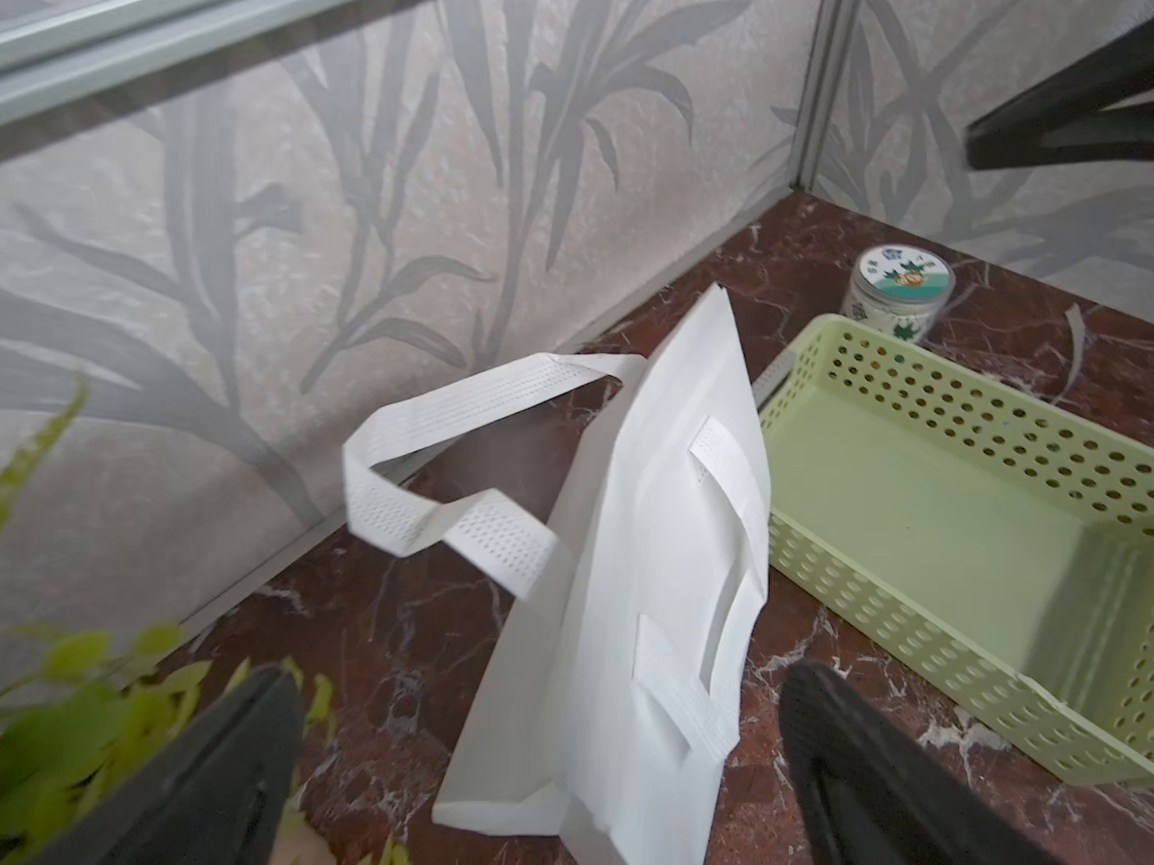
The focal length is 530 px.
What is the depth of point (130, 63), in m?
0.266
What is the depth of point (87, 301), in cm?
33.4
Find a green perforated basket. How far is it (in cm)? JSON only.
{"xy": [1021, 547], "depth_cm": 41.5}
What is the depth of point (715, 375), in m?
0.280
